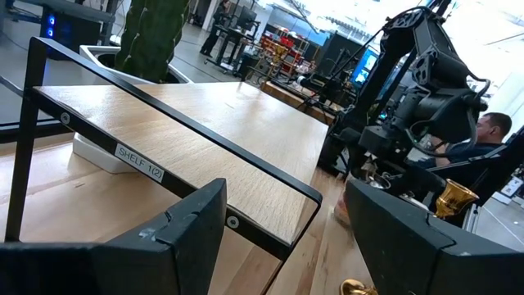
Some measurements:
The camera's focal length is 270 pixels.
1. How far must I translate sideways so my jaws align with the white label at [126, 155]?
Left by 0.098 m.
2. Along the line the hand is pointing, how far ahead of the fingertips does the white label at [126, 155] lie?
0.060 m.
